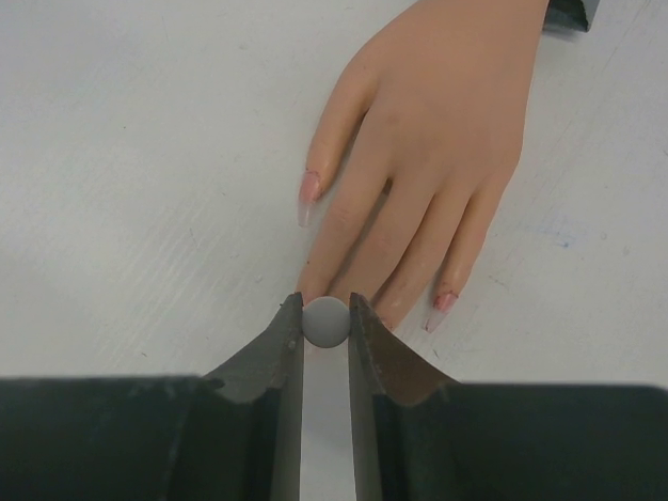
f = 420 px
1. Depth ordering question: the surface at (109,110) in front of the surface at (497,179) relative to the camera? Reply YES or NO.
NO.
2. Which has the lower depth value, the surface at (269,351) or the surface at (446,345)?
surface at (269,351)
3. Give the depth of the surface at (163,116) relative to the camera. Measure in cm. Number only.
20.5
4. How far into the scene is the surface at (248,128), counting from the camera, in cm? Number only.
20.4
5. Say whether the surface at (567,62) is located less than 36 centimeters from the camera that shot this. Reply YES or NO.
YES.
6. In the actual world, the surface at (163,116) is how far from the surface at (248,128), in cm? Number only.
4.3
